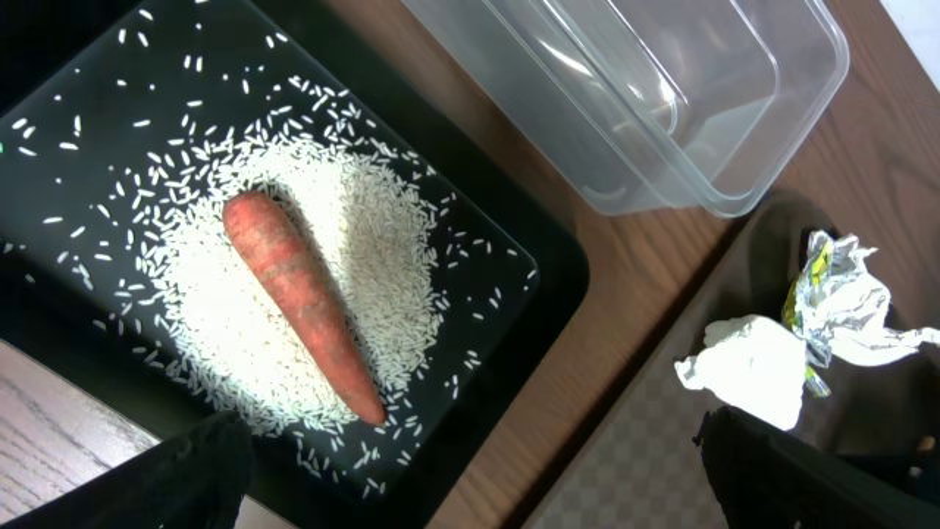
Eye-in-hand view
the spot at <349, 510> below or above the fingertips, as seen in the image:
below
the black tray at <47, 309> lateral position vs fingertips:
7 inches to the left
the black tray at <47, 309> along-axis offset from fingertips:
4 inches
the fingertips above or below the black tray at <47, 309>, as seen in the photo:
below
